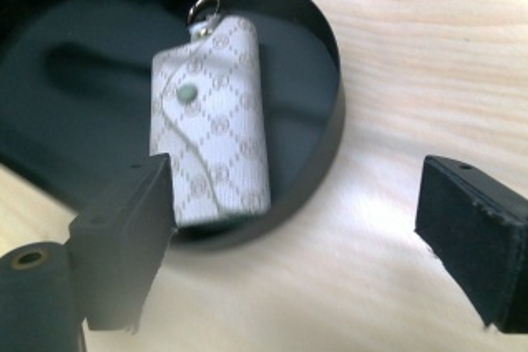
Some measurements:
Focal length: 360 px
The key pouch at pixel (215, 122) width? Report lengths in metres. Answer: 0.058 metres
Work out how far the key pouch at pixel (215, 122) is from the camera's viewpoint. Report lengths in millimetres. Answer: 170 millimetres
